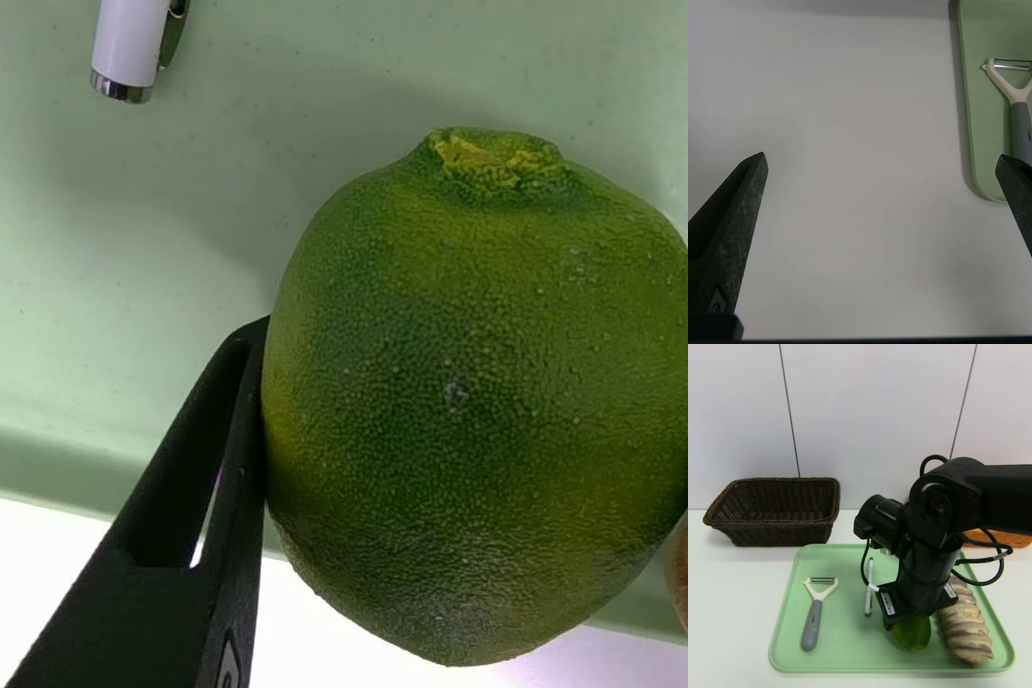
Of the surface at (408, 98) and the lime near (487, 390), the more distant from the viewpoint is the surface at (408, 98).
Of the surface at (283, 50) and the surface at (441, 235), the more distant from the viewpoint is the surface at (283, 50).
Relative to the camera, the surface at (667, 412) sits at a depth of 9 centimetres.
